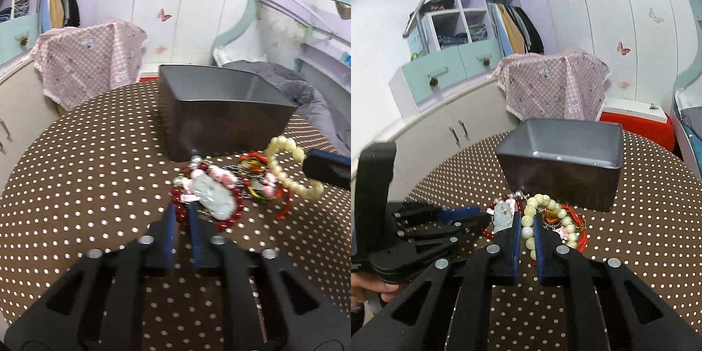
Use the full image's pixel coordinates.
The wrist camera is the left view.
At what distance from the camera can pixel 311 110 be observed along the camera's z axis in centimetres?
62.3

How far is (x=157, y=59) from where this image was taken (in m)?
1.266

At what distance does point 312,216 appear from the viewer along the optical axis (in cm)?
13.2

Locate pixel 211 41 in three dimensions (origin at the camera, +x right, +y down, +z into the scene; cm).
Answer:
(33.0, -125.2, 116.7)

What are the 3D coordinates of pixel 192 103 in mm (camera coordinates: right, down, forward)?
(12, -52, 113)

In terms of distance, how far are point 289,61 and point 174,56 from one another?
1.384m

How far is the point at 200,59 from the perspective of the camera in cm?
131.7

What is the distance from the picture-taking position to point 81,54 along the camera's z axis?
569mm

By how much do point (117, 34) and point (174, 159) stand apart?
796 mm

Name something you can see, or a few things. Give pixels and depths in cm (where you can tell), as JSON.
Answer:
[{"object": "brown polka-dot tablecloth", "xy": [87, 176], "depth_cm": 14.4}, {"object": "pale jade pendant", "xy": [215, 199], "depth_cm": 13.0}, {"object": "grey metal box", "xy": [224, 119], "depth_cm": 13.2}, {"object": "red bead bracelet", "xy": [181, 213]}]

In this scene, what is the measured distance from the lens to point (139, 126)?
0.193 metres

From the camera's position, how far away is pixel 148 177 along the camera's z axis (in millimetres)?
150

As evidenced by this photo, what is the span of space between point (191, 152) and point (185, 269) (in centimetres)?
10.4

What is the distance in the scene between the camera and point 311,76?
1172mm

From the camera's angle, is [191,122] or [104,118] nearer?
[191,122]

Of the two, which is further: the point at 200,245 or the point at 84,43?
the point at 84,43

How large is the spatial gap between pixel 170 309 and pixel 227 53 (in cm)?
174.8

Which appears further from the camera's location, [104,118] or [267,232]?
[104,118]
